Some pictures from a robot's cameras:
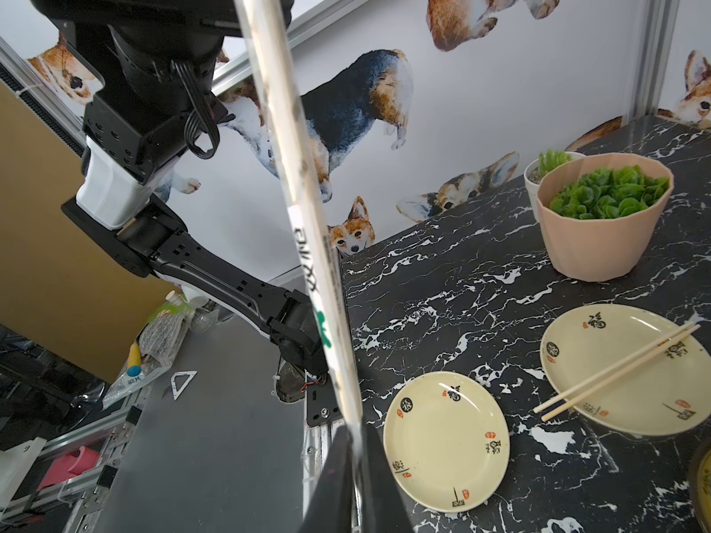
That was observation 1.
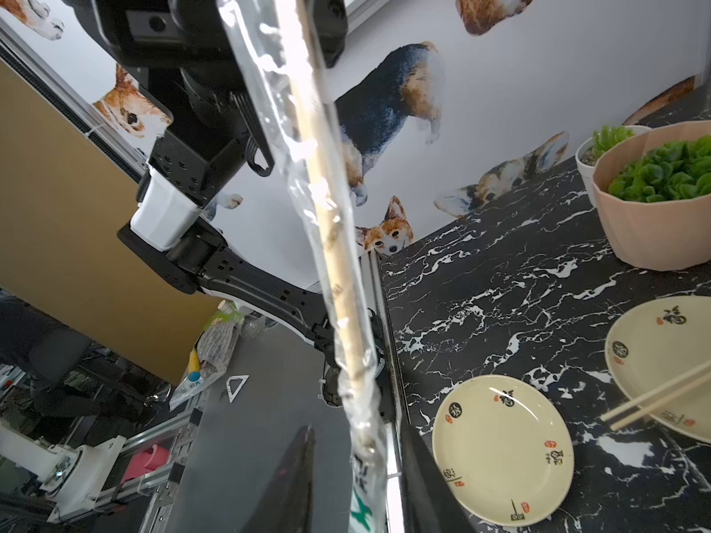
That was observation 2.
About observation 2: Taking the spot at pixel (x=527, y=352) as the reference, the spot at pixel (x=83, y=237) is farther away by 42.5 cm.
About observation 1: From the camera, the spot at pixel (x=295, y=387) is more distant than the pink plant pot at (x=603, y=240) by 16.4 cm.
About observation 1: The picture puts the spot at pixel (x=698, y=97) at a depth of 54.6 cm.
